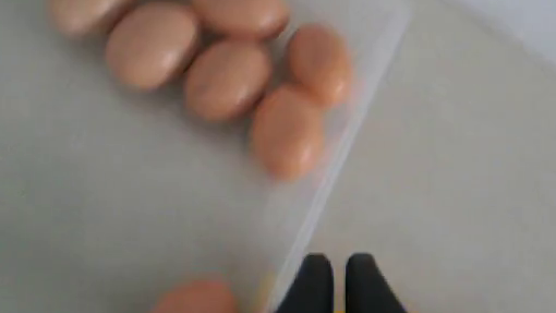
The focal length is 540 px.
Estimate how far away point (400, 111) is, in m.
0.38
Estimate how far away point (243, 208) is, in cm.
32.2
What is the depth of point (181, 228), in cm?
30.7
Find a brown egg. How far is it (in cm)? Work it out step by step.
Pixel: (154, 43)
Edges: (118, 78), (188, 9)
Size in pixels = √((188 − 118)² + (78 − 9)²) = 98 px
Real size ≈ 5.7 cm
Depth = focal length × real size ÷ size in pixels = 540 × 5.7 ÷ 98 = 31.4 cm
